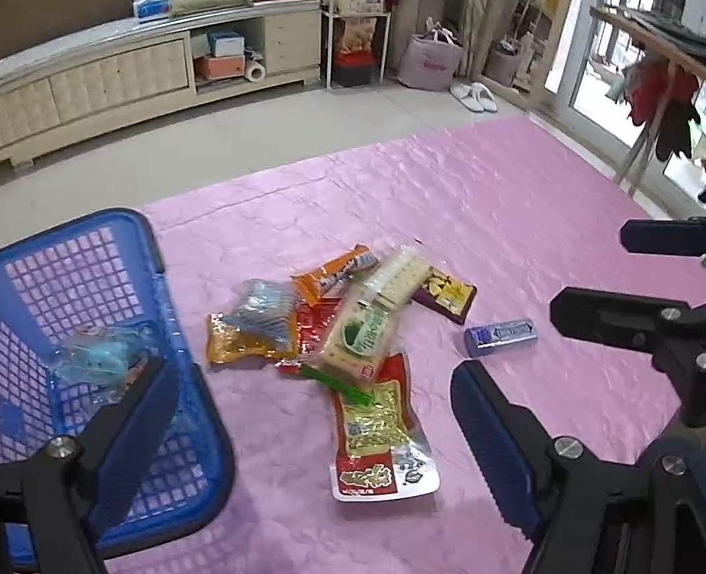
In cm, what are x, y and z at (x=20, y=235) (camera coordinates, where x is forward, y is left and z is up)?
(88.4, 93.9, 12.5)

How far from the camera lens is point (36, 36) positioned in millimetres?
985

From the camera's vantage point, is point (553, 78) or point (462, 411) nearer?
point (462, 411)

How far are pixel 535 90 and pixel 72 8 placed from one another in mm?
2020

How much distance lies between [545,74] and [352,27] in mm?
906

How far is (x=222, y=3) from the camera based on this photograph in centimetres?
111.5

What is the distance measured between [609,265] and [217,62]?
1.39 meters

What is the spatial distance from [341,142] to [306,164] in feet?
3.00

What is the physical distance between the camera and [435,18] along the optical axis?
4.972 feet

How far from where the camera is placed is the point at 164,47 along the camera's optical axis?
109.1 centimetres

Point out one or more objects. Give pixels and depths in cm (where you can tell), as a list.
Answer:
- red-and-gold pouch (379, 437): 25.4 cm
- small blue pack (499, 335): 31.0 cm
- light-blue snack pack (98, 357)
- dark purple pack (447, 293): 33.3 cm
- orange pack (332, 270)
- blue plastic basket (63, 229)

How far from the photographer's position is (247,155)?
120.8cm

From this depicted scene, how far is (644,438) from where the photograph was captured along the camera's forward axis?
257 mm

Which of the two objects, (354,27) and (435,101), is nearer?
(354,27)

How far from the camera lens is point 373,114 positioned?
146.1 cm

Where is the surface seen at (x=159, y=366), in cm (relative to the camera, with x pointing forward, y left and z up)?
(9.6, 4.9, -2.1)

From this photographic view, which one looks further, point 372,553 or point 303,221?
point 303,221

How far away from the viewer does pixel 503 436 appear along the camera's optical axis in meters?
0.08
